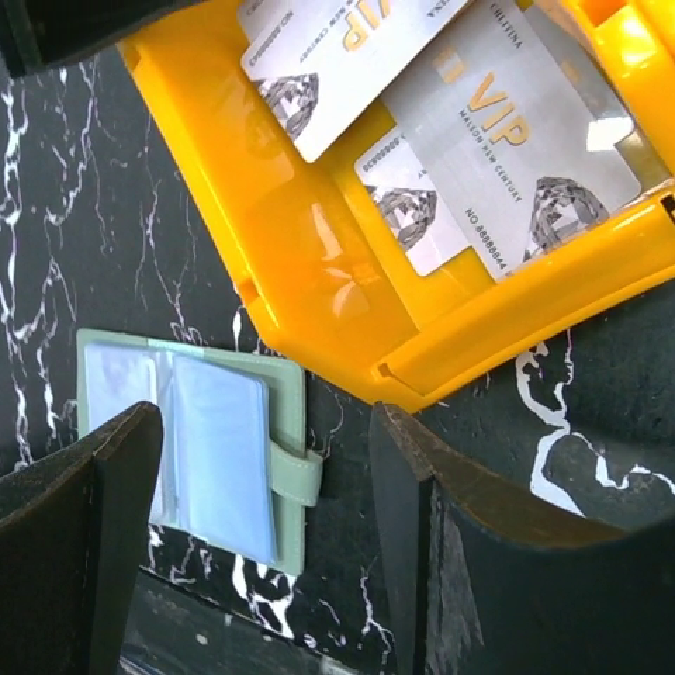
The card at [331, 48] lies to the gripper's right.
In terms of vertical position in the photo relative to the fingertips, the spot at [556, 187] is further up.
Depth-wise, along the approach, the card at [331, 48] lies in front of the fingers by 13.4 cm.
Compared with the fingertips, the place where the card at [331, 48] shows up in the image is higher.
